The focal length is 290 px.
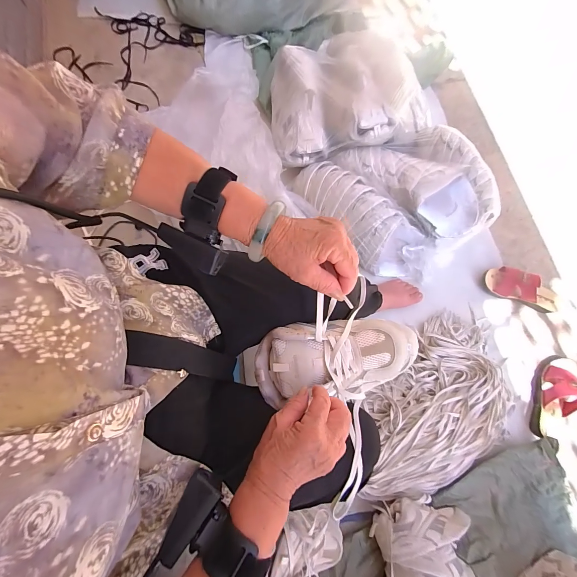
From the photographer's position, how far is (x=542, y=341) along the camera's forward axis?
33.64 inches

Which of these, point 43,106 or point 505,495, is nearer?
point 43,106

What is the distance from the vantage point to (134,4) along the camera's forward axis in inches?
43.38

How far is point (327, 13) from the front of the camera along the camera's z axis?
3.427 feet

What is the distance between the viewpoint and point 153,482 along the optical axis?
265 mm

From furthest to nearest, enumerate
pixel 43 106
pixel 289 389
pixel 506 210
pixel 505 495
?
pixel 506 210, pixel 505 495, pixel 289 389, pixel 43 106

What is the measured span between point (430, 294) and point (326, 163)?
0.489 meters

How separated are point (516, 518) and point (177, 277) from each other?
0.991 metres

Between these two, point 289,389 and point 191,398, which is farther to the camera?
point 289,389

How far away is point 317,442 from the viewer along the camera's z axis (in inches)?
11.16

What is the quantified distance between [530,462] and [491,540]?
0.211m

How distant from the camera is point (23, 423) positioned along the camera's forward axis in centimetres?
14.8

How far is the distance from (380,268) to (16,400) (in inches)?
32.14

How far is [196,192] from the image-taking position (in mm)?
261

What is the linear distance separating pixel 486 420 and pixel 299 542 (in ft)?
1.675

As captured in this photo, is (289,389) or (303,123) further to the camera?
(303,123)

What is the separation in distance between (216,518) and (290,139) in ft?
2.644

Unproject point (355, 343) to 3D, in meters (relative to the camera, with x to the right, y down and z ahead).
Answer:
(0.093, 0.077, 0.406)

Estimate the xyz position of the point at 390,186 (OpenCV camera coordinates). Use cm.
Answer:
(26.8, -26.8, 76.6)

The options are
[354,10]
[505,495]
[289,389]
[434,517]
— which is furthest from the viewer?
[354,10]

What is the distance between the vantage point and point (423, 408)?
2.282ft

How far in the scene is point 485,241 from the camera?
877mm

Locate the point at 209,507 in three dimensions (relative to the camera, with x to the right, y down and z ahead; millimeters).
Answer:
(-72, 199, 264)
